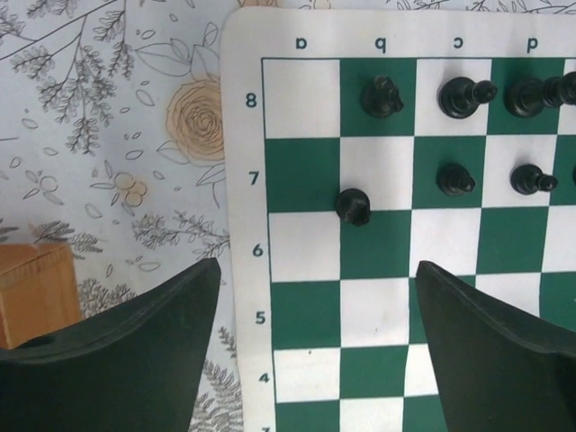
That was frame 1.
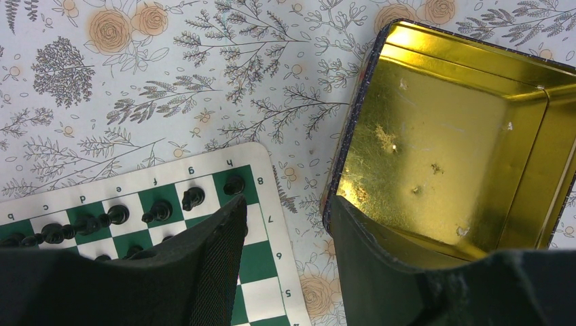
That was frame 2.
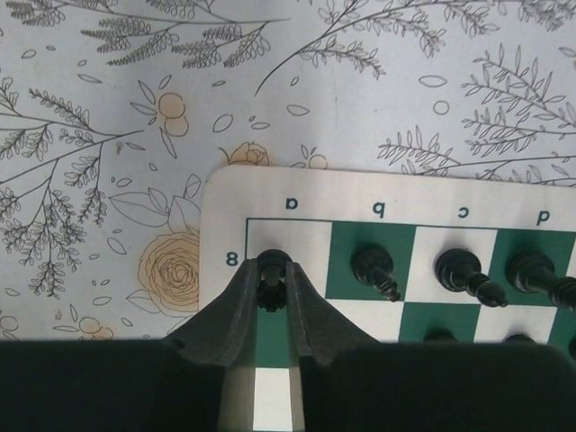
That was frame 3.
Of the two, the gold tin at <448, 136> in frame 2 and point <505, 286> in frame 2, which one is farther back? gold tin at <448, 136> in frame 2
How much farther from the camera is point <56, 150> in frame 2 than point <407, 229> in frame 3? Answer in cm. 10.8
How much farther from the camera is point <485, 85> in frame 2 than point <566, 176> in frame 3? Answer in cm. 9.0
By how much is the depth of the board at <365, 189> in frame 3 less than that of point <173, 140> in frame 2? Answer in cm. 11.0
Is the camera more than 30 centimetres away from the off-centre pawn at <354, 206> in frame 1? no
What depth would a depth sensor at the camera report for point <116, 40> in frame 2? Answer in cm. 26.9
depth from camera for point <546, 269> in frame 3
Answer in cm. 16.5
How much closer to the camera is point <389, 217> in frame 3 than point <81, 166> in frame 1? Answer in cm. 3.1
